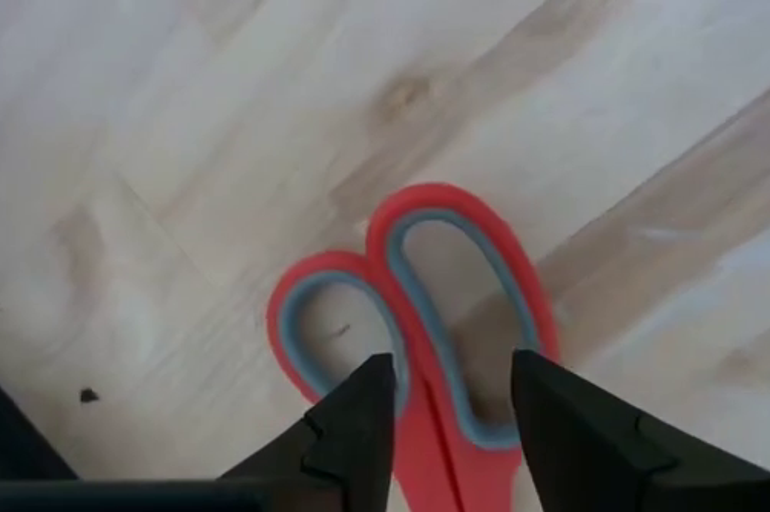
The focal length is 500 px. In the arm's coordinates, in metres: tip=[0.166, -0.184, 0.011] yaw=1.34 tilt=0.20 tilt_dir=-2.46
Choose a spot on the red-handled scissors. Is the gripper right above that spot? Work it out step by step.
Red-handled scissors: pixel (424, 330)
Where the gripper would land: (455, 334)
Offset right in the picture ≈ -0.008 m
Offset up in the picture ≈ 0.001 m
Picture right, in the arm's axes = (cos(yaw), sin(yaw)) = (cos(1.34), sin(1.34)) = (0.229, 0.973)
Picture up, in the arm's axes = (-sin(yaw), cos(yaw)) = (-0.973, 0.229)
Move = offset right · picture right + offset up · picture up = -0.008 · (0.229, 0.973) + 0.001 · (-0.973, 0.229) = (-0.003, -0.008) m
Goal = tip + move = (0.166, -0.184) + (-0.003, -0.008) = (0.163, -0.192) m
Distance to move = √((-0.003)² + (-0.008)²) = 0.009 m
Lined up (within 0.02 m)? 0.009 < 0.02, so yes
